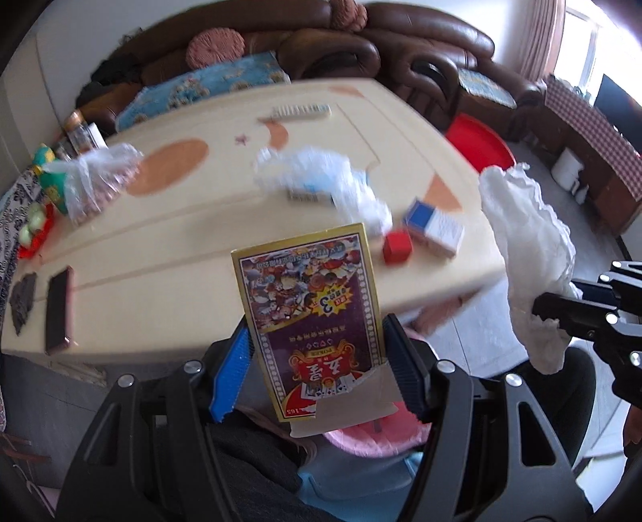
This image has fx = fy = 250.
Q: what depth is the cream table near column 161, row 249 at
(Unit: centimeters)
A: around 30.8 cm
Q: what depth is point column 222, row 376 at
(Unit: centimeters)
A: around 7.4 cm
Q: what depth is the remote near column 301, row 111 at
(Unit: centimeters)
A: around 49.6 cm
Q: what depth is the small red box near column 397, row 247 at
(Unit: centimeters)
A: around 27.4 cm
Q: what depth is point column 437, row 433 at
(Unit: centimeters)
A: around 4.8 cm
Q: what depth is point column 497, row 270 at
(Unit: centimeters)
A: around 29.6 cm
